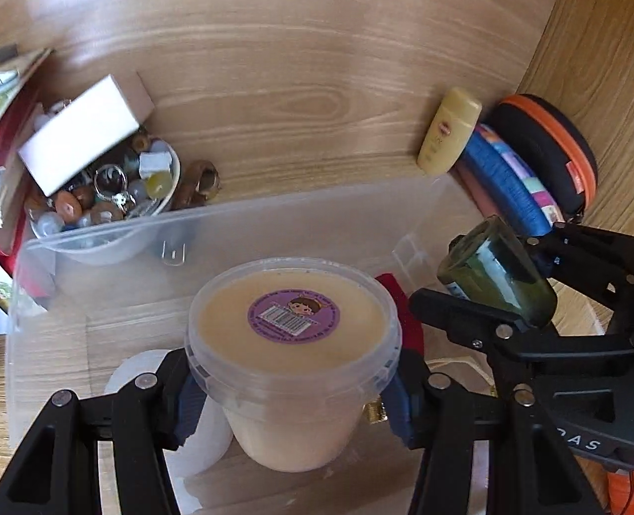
Operator: what depth is the surface at [303, 395] at
Use mm. Answer in JSON.
Robot: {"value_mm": 67}
Operator: Looking at this photo, what's the depth of the surface at [178, 71]? Use mm. Answer in JSON.
Robot: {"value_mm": 168}
Operator: Looking at this photo, what's the depth of the surface at [156, 164]? Use mm. Answer in JSON.
Robot: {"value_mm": 162}
Operator: Estimate the camera's range to the surface at [385, 236]. Use mm. Answer in JSON.
Robot: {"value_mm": 215}
Operator: Determine the additional camera distance of the surface at [331, 506] over the surface at [433, 385]. Use mm. Answer in JSON.
Robot: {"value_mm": 51}
Operator: How far from the surface at [156, 164] is the surface at [303, 395]? Use mm. Answer in JSON.
Robot: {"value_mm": 161}
Operator: How far does the camera sit from the surface at [275, 233]? Use mm. Answer in JSON.
Robot: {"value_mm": 164}
Operator: how far away is the surface at [385, 236] from the surface at [178, 71]
Use mm. Answer in JSON.
Robot: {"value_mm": 189}
